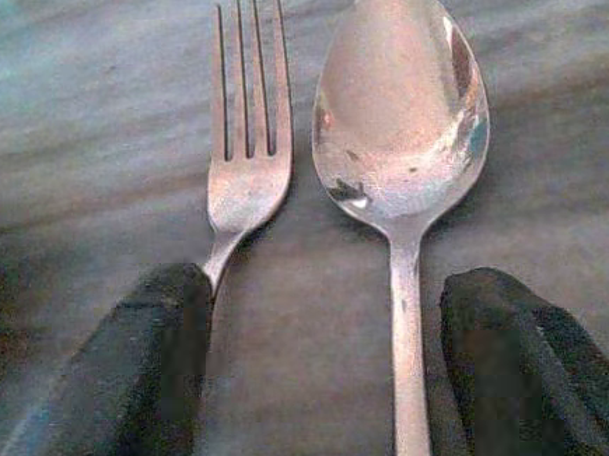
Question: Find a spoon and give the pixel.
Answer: [401, 151]

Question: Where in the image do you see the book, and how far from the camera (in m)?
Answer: The camera can't see the book from here.

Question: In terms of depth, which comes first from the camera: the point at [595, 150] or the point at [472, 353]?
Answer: the point at [472, 353]

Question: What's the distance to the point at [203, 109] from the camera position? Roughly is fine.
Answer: approx. 0.16 metres

